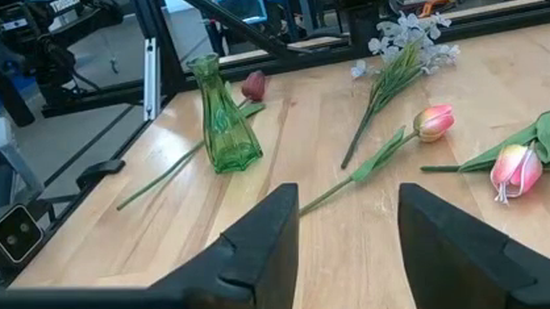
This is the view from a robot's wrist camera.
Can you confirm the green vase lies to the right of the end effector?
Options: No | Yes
No
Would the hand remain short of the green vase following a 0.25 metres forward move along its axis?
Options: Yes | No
Yes
